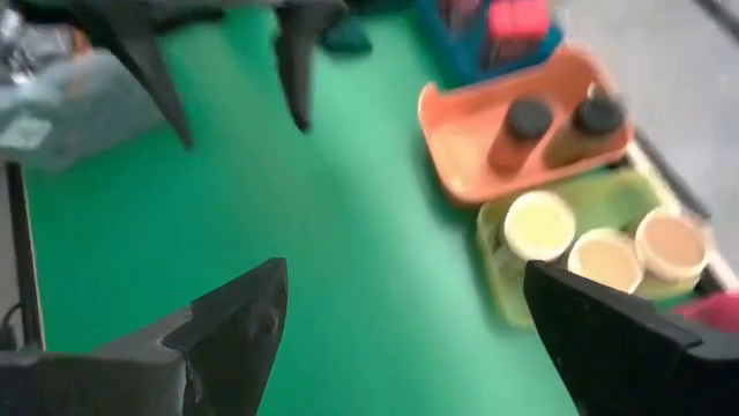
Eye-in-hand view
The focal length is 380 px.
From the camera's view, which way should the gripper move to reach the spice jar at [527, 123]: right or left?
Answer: right
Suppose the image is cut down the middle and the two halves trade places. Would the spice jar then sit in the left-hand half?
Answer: yes
